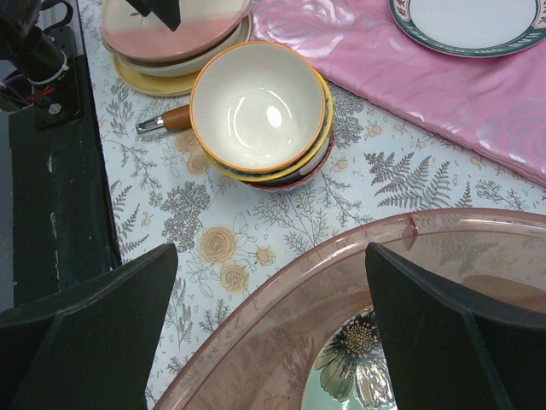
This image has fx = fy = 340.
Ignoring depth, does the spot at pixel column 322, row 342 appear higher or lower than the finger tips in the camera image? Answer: lower
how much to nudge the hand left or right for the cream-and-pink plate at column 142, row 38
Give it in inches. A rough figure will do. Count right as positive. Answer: -7
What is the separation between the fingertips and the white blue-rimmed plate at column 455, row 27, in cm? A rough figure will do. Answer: 43
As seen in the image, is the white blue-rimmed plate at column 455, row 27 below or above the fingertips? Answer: above
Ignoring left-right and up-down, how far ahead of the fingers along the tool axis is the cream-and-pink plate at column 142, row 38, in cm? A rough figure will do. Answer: 36
